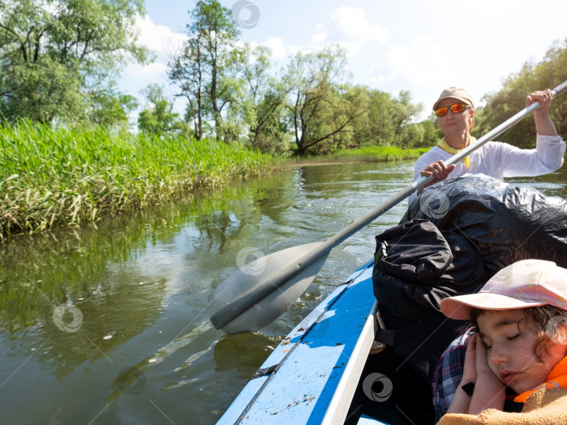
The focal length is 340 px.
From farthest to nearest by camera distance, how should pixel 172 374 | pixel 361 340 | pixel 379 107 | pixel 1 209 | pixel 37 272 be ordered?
pixel 379 107, pixel 1 209, pixel 37 272, pixel 172 374, pixel 361 340

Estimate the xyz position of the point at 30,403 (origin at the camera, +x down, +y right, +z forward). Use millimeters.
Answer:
(1085, -1435, 1978)

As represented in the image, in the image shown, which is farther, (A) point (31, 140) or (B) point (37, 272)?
(A) point (31, 140)

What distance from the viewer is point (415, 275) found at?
1400 millimetres

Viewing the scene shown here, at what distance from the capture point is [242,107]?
2169 cm

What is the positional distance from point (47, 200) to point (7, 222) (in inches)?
21.4

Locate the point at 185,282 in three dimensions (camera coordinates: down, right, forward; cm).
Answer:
(74, -103, 360)

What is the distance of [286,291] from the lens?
8.88 feet

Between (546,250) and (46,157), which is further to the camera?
(46,157)

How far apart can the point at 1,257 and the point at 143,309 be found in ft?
8.31

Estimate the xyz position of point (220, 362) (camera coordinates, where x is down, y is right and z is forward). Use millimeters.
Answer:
(1026, -431, 2331)

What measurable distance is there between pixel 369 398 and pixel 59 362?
209 centimetres

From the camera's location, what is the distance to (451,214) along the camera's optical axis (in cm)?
164

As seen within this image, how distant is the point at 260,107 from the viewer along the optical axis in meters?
26.8

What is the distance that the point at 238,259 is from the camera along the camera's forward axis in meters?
4.34

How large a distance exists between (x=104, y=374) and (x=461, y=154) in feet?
9.61

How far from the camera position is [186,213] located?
271 inches

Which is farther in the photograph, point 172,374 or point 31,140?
point 31,140

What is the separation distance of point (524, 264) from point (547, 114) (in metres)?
2.03

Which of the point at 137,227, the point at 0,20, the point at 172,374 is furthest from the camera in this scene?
the point at 0,20

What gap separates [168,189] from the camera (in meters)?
7.78

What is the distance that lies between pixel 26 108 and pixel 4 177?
11.5 m

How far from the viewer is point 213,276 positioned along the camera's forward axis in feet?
12.4
